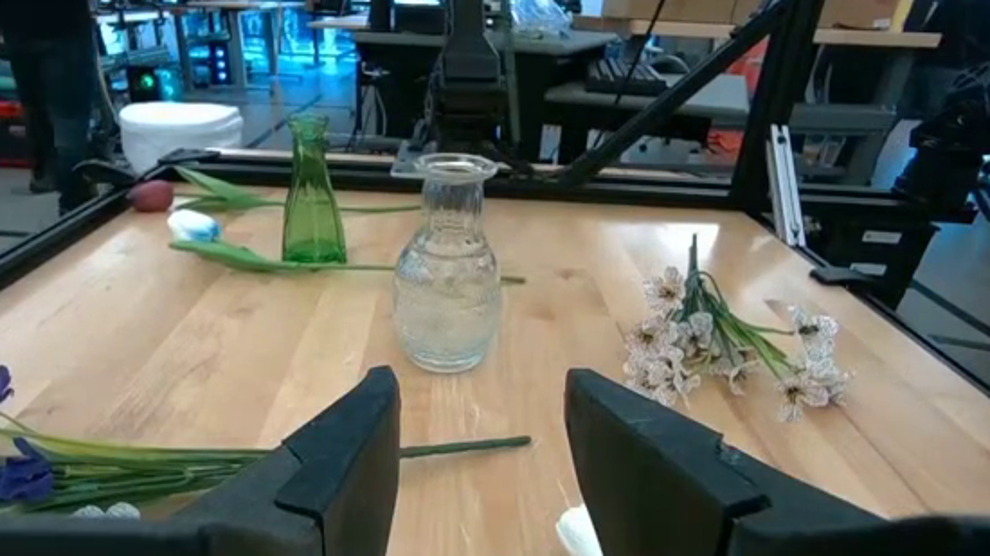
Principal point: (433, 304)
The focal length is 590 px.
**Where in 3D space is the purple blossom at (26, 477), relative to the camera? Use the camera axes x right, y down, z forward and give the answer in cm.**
(-16.9, 7.2, 23.9)

